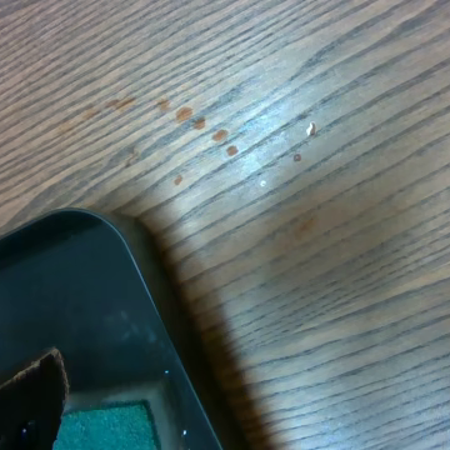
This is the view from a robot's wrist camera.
(1) How far in front of the end effector tip, along its axis, is the green sponge in centimetres? Leave out the unit.
Solution: 5.7
(2) lateral/vertical alignment correction for the green sponge
I need it in centimetres.
Solution: 6.5 to the left, 9.0 down
